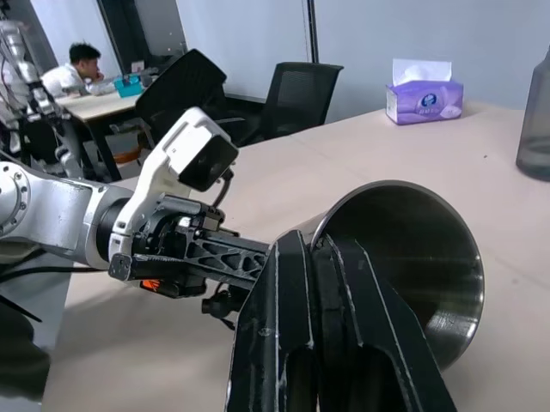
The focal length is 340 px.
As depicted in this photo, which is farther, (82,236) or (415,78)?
(415,78)

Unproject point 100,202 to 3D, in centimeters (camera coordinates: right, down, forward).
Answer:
(-11.9, -0.2, 23.7)

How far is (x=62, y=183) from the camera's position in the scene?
0.247 metres

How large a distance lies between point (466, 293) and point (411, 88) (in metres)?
0.598

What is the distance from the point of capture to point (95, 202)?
0.237 meters

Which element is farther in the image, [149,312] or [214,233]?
[149,312]

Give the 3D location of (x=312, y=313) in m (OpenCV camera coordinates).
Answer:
(0.008, 0.020, 0.062)

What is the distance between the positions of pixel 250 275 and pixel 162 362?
0.441ft

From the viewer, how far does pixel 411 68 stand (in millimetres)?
665

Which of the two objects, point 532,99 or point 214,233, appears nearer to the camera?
point 214,233

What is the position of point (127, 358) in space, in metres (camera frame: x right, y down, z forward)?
(-0.115, 0.122, 0.271)

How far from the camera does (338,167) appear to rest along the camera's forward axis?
0.526m

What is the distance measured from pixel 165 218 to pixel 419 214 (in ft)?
0.494

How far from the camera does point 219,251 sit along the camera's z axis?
19.7 cm

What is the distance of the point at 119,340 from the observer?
29.0 centimetres

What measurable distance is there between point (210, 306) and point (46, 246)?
0.134 m

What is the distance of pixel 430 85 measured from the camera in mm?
622

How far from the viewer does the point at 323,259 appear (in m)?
0.077

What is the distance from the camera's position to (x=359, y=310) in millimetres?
62

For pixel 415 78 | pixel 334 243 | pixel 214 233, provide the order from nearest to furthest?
1. pixel 334 243
2. pixel 214 233
3. pixel 415 78

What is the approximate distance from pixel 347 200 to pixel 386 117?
2.151ft

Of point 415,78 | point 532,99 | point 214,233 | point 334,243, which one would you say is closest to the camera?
point 334,243

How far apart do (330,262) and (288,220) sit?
33.7 centimetres
